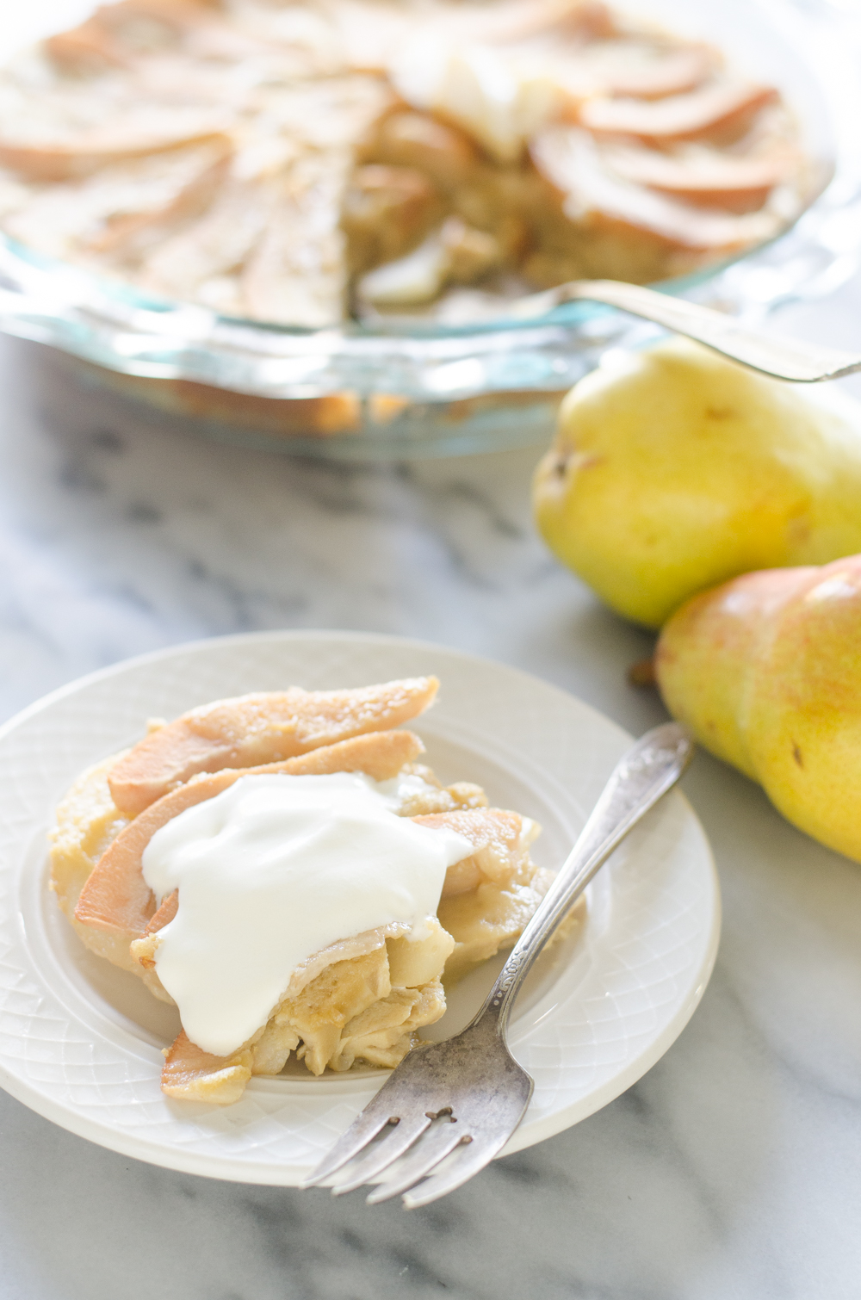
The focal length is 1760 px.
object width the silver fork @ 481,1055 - 1.9 centimeters
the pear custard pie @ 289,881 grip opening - 8.6 centimeters
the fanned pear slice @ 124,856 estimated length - 9.0 centimeters
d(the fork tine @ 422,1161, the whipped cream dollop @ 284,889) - 6.7 centimeters
